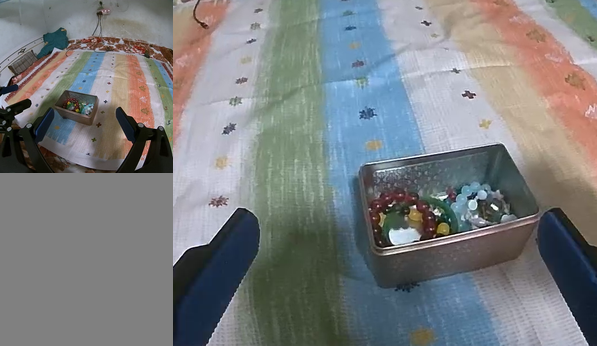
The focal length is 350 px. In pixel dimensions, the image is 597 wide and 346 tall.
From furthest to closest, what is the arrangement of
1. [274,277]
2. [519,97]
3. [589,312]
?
[519,97], [274,277], [589,312]

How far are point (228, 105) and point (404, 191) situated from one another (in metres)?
0.294

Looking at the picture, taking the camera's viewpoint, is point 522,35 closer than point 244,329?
No

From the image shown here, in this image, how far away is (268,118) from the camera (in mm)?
442

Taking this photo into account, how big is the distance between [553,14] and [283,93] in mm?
578

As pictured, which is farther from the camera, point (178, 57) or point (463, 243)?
point (178, 57)

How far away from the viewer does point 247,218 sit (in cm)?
11.0

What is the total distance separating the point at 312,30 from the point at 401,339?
53.4cm

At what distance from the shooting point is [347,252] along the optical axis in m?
0.324

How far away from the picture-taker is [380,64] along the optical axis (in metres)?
0.516

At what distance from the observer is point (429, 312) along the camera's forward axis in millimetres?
280

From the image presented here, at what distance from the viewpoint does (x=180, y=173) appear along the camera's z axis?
38.4 centimetres

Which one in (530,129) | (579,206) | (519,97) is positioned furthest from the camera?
(519,97)

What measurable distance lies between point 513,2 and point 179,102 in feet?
2.273

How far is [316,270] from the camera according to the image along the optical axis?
12.22 inches

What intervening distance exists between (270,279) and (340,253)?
7.2 centimetres

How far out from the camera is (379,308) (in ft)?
0.938

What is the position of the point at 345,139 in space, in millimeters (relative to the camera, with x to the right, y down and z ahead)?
(-48, -40, 422)

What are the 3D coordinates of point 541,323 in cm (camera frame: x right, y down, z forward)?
(13.0, 13.3, 25.6)

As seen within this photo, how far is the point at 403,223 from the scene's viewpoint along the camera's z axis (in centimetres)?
34.3

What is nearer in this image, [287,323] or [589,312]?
[589,312]

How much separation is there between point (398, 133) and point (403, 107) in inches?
1.81

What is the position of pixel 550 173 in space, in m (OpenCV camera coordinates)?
(0.193, 0.006, 0.373)
